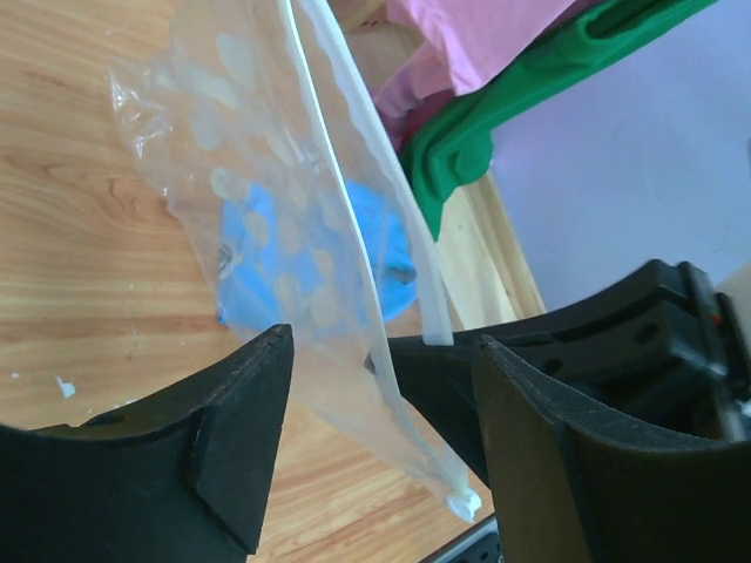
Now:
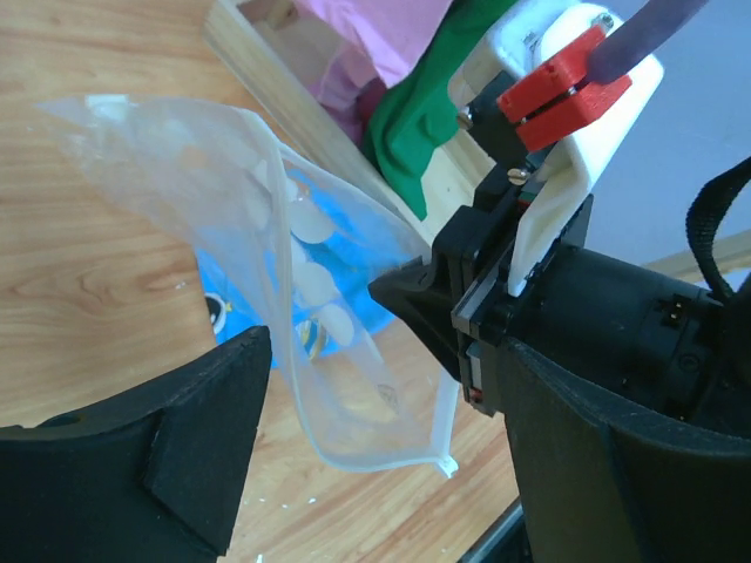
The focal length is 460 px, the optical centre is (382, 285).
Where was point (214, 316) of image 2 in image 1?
[223, 262]
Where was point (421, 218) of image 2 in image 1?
[434, 241]
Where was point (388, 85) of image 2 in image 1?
[459, 93]
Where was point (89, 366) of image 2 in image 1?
[93, 266]
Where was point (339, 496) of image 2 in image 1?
[291, 479]
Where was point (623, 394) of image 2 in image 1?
moved
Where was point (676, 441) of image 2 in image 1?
on the gripper
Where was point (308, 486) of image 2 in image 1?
hidden
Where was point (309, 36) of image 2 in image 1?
[374, 50]
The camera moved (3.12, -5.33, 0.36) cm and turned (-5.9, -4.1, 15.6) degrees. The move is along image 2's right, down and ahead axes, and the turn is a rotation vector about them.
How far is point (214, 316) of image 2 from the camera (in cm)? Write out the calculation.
In image 1: (223, 262)
Lens distortion: small
Without the rotation = (223, 262) rotated by (5.9, 4.1, -15.6) degrees = (251, 254)
Disparity in y = 254 - 316 = -62 px
Pixels from centre = 254 - 285 = -31 px
Depth = (focal length × move down - pixels from centre × move ahead) / disparity = (460 × (-5.33) - (-31) × 0.36) / (-62) = (-2451.8 - (-11.16)) / (-62) = -2440.64 / (-62) = 39.4 cm
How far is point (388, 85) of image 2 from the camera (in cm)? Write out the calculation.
In image 1: (459, 93)
Lens distortion: small
Without the rotation = (459, 93) rotated by (5.9, 4.1, -15.6) degrees = (433, 13)
Disparity in y = 13 - 85 = -72 px
Pixels from centre = 13 - 285 = -272 px
Depth = (focal length × move down - pixels from centre × move ahead) / disparity = (460 × (-5.33) - (-272) × 0.36) / (-72) = (-2451.8 - (-97.92)) / (-72) = -2353.88 / (-72) = 32.7 cm
